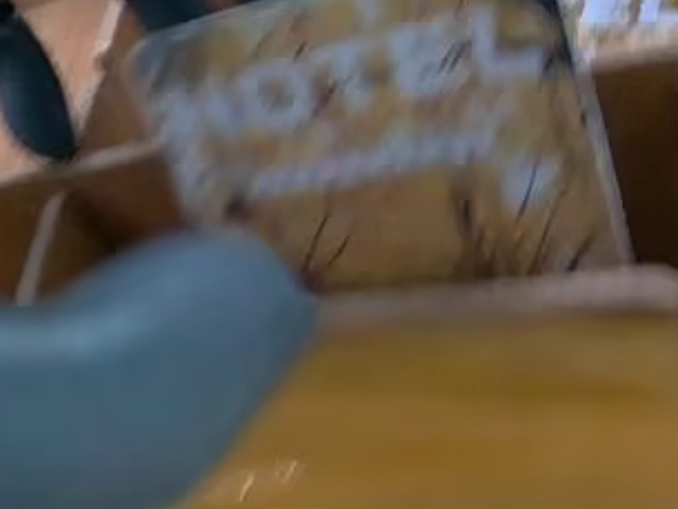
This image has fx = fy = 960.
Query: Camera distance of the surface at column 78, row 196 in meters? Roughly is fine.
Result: ~0.15 meters.
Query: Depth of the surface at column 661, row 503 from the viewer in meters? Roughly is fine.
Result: ~0.12 meters.
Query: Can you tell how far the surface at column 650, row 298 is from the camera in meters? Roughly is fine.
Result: ~0.10 meters.
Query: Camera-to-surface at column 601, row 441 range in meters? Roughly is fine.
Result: ~0.11 meters.
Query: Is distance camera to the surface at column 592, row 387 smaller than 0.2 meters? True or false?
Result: True.
